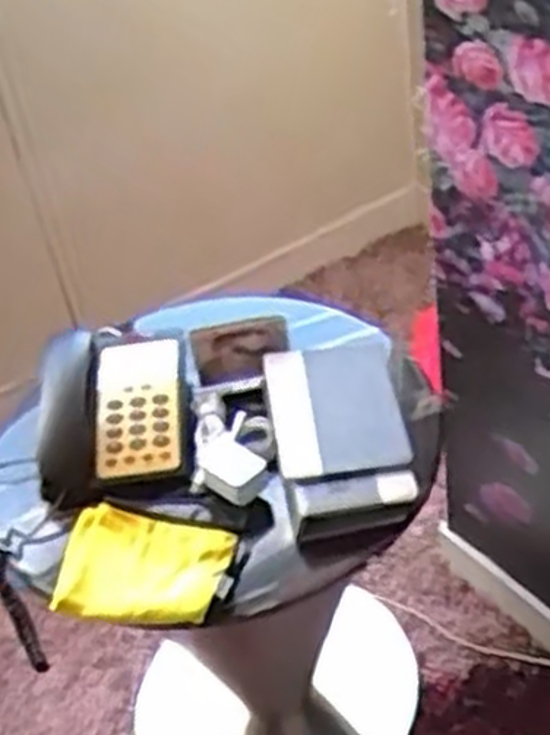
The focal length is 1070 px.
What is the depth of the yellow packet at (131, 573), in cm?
102.8
